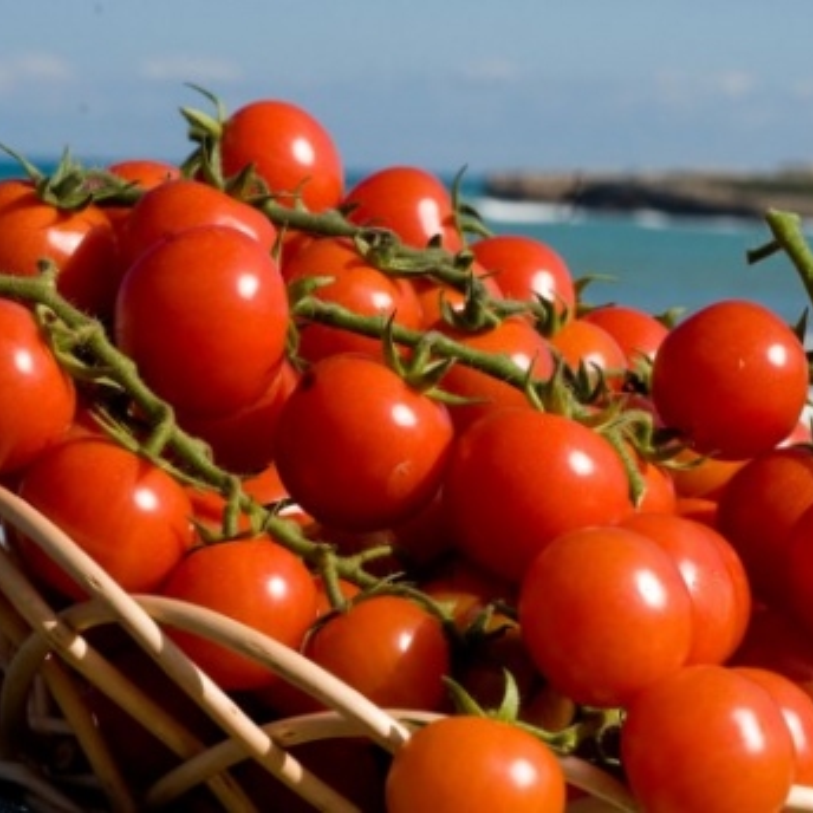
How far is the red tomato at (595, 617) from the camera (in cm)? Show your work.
Edges: (605, 525), (605, 707)
Physical size ~ 3.0 cm
Apparent size = 707 - 525 = 182 px
Focal length ~ 2420 px
Depth = focal length * physical size / apparent size = 2420 * 3.0 / 182 = 39.9 cm
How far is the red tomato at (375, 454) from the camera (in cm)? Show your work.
Edges: (274, 439), (453, 439)
Physical size ~ 3.2 cm
Apparent size = 453 - 274 = 179 px
Depth = focal length * physical size / apparent size = 2420 * 3.2 / 179 = 43.3 cm
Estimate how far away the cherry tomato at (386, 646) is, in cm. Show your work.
Edges: (306, 652), (449, 652)
Physical size ~ 2.4 cm
Apparent size = 449 - 306 = 143 px
Depth = focal length * physical size / apparent size = 2420 * 2.4 / 143 = 40.6 cm
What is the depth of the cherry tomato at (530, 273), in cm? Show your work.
Edges: (473, 258), (573, 278)
Physical size ~ 2.3 cm
Apparent size = sqrt((573 - 473)**2 + (278 - 258)**2) = 102 px
Depth = focal length * physical size / apparent size = 2420 * 2.3 / 102 = 54.6 cm
